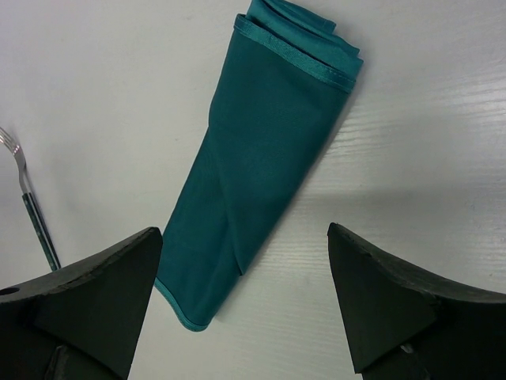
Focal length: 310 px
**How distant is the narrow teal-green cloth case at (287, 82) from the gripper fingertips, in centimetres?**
about 10.1 centimetres

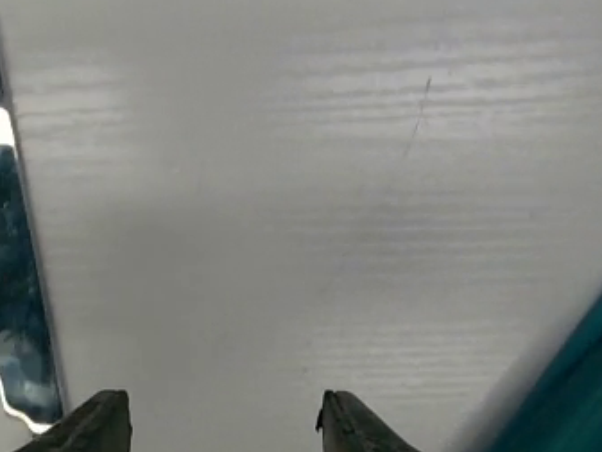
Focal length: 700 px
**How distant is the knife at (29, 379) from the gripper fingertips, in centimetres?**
about 8.8 centimetres

